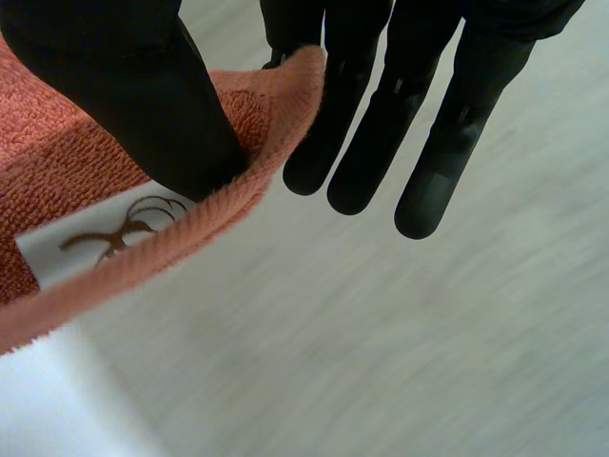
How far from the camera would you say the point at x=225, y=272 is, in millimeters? about 510 mm
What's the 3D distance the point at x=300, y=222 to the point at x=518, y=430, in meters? about 0.389 m
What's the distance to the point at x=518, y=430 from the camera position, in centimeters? about 47.5 cm
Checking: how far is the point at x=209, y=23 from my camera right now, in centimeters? about 56.8 cm
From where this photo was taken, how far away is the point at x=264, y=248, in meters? about 0.517 m
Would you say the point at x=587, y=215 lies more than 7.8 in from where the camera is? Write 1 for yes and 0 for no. 1
